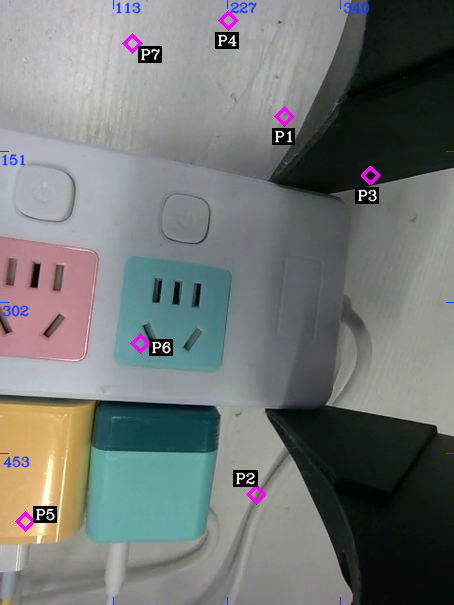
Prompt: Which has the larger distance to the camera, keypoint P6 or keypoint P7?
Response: keypoint P7

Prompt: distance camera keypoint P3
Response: 12.0 centimetres

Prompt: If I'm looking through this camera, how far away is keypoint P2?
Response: 19.3 centimetres

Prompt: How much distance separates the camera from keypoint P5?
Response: 10.6 centimetres

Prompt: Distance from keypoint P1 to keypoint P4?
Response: 3.9 centimetres

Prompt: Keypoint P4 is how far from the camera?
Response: 13.5 centimetres

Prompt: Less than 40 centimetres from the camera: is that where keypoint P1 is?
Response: yes

